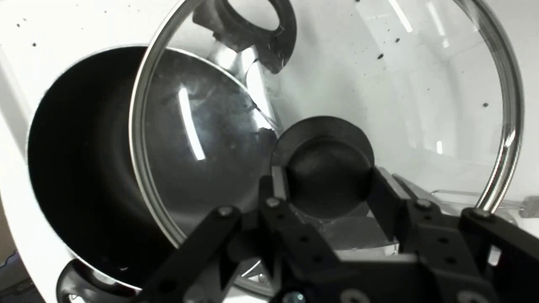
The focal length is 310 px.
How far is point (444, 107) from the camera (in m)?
0.336
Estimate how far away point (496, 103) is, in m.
0.329
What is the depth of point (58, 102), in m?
0.297
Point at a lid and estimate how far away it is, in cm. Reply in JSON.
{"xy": [388, 75], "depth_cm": 33.4}
